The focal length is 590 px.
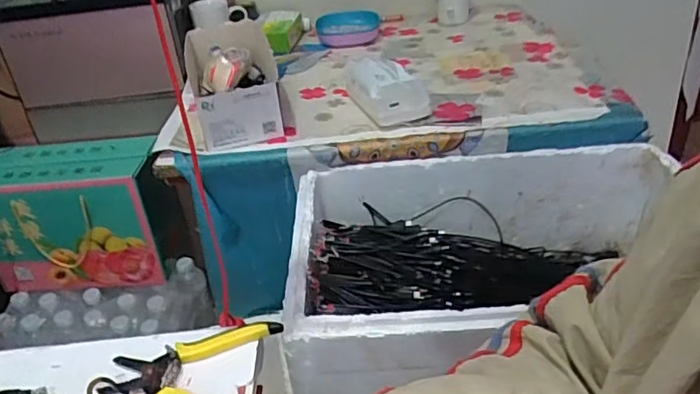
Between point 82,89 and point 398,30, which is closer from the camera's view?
point 82,89

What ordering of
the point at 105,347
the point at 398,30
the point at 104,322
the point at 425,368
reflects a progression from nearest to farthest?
the point at 105,347, the point at 425,368, the point at 104,322, the point at 398,30

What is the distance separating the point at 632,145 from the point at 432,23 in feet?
1.850

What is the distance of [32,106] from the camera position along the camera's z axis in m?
1.066

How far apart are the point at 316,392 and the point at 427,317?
15.0 cm

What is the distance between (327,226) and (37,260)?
1.990 feet

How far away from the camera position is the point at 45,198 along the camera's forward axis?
38.94 inches

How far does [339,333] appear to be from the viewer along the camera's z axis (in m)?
0.600

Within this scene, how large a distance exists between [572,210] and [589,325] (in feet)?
1.883

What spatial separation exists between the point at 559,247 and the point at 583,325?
1.957 feet

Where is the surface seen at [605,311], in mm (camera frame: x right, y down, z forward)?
(150, 67, 353)

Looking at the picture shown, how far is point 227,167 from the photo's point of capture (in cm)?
85.6

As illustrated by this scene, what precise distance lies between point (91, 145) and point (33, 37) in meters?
0.211

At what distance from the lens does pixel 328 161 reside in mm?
862

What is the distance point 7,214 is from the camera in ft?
3.283

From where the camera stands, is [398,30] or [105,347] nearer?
[105,347]

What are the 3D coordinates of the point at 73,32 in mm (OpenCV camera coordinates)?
(-463, -275, 958)

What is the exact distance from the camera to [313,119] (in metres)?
0.937

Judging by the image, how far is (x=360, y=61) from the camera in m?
0.898

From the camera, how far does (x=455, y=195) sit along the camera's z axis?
0.881 m

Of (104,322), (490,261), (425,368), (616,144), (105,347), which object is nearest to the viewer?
(105,347)

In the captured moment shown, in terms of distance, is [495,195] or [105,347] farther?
[495,195]

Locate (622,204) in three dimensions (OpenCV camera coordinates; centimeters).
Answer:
(40.7, 1.0, 89.5)
